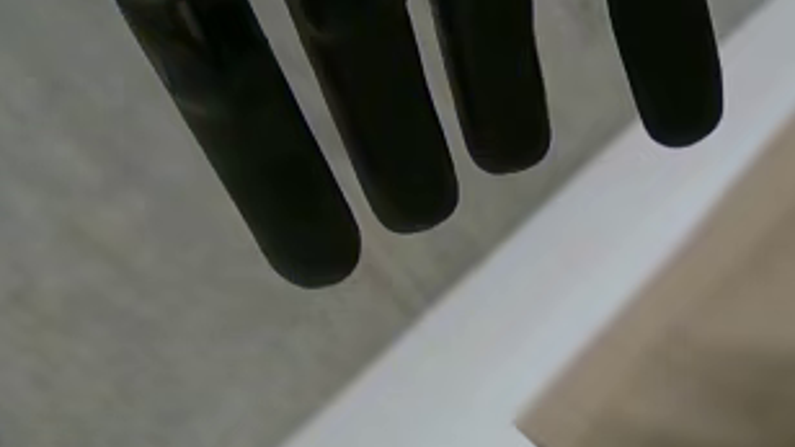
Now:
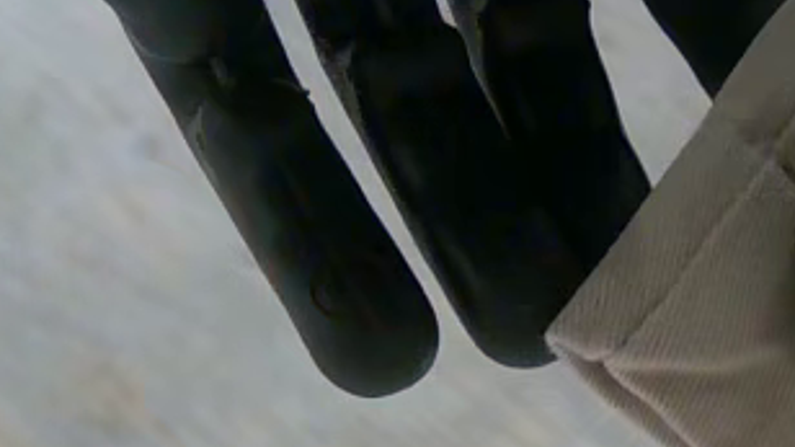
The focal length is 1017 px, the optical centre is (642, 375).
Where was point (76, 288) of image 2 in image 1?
out of view
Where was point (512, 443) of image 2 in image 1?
out of view
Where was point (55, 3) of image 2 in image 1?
out of view
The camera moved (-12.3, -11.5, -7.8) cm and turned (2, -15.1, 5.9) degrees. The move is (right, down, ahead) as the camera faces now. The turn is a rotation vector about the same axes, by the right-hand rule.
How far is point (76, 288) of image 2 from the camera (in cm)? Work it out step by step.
Match in image 1: out of view, so can't triangulate
Depth ≈ 55.3 cm
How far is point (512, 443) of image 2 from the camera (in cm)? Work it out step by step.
Match in image 1: out of view, so can't triangulate
Depth ≈ 62.3 cm
